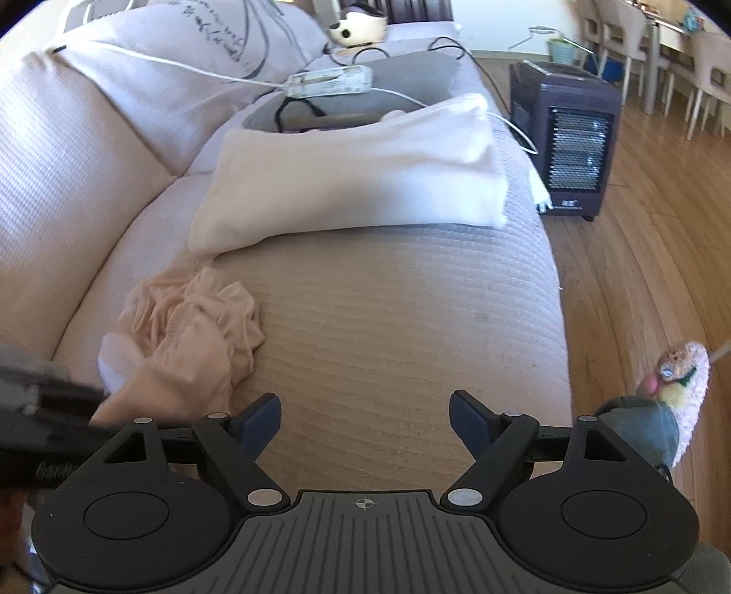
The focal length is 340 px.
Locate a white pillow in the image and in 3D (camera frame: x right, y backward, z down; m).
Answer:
(347, 177), at (-0.019, -0.294, -0.127)

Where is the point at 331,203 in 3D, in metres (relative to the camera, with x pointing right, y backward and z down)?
(-0.034, -0.299, -0.104)

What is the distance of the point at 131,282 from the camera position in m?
0.39

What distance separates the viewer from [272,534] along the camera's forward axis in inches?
1.82

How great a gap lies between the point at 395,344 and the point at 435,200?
0.419 feet

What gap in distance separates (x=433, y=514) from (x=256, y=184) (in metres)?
0.36

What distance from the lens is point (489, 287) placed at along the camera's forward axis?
10.70 inches

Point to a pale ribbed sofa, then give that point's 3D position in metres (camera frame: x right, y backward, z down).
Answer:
(388, 320), at (0.016, -0.270, 0.003)

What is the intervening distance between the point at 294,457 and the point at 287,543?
19.7 cm

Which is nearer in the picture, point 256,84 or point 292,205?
point 292,205

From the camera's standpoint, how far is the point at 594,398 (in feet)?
1.85

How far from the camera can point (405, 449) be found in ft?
0.71

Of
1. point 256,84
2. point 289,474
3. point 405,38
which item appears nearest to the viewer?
point 289,474

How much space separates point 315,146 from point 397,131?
0.10 metres

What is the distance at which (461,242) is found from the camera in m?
0.30

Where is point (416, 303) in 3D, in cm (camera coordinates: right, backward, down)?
(4.0, -27.3, -1.1)

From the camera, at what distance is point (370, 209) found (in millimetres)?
295

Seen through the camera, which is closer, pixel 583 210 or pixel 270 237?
pixel 270 237

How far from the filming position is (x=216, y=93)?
25.11 inches

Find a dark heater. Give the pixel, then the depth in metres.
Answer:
(564, 141), 0.666 metres
